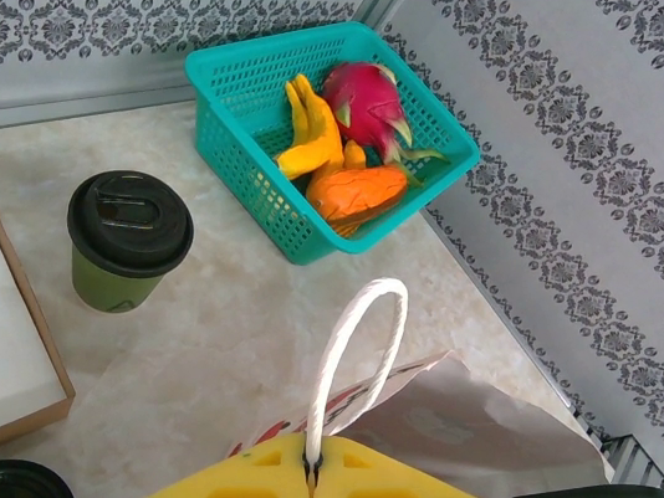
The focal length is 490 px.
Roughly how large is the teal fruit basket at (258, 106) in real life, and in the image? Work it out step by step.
Actual size ~ 26.4 cm
Edges: (246, 41), (400, 223)
Size in the image = sqrt((400 - 246)**2 + (223 - 41)**2) = 238 px
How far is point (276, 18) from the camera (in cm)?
64.1
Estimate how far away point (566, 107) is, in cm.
61.7
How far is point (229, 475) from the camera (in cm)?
7.5
